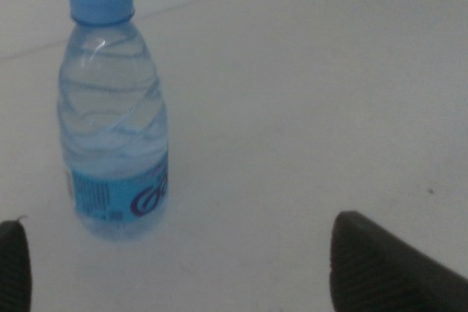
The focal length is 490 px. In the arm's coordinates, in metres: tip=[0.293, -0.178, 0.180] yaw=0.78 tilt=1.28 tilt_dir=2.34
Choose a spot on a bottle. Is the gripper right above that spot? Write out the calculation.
Bottle: pixel (116, 138)
Where the gripper would land: below the picture
Offset right in the picture ≈ -0.028 m
Offset up in the picture ≈ 0.142 m
Picture right, in the arm's axes = (cos(yaw), sin(yaw)) = (cos(0.78), sin(0.78)) = (0.711, 0.703)
Picture up, in the arm's axes = (-sin(yaw), cos(yaw)) = (-0.703, 0.711)
Move = offset right × picture right + offset up × picture up = -0.028 × (0.711, 0.703) + 0.142 × (-0.703, 0.711) = (-0.120, 0.081) m
New position = tip + move = (0.293, -0.178) + (-0.120, 0.081) = (0.173, -0.097) m
Length of the move = √((-0.120)² + 0.081²) = 0.145 m
Lined up (within 0.02 m)? 0.145 ≥ 0.02, so no
